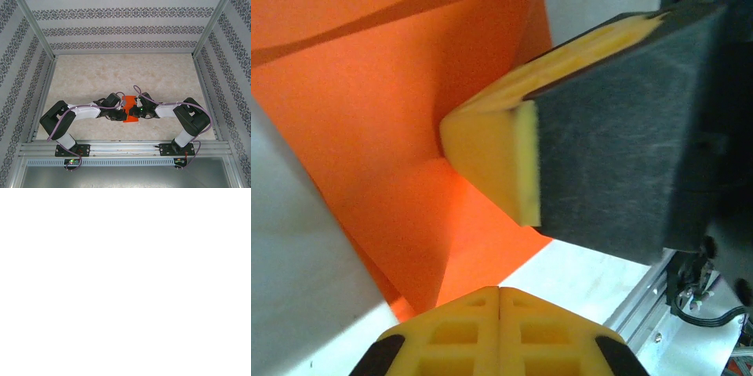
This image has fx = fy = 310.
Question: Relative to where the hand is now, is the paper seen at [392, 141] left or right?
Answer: left

